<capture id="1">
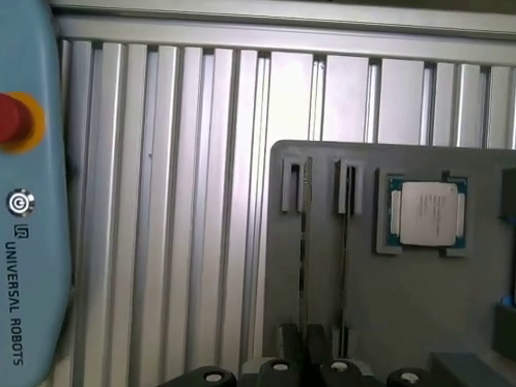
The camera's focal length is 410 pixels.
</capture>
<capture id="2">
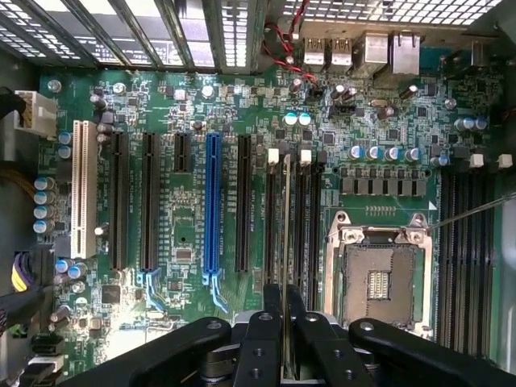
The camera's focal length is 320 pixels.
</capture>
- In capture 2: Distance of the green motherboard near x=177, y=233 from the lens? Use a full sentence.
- The green motherboard near x=177, y=233 appears at a camera distance of 214 mm.
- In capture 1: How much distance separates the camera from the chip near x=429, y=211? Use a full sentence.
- By my estimate, the chip near x=429, y=211 is 264 mm from the camera.
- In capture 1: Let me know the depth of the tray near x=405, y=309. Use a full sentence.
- Measured from the camera, the tray near x=405, y=309 is 274 mm away.
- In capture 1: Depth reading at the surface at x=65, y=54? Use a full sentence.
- The distance between the camera and the surface at x=65, y=54 comes out to 300 mm.
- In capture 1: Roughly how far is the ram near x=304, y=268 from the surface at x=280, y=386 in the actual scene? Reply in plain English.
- Straight-line distance, the ram near x=304, y=268 to the surface at x=280, y=386: 184 mm.
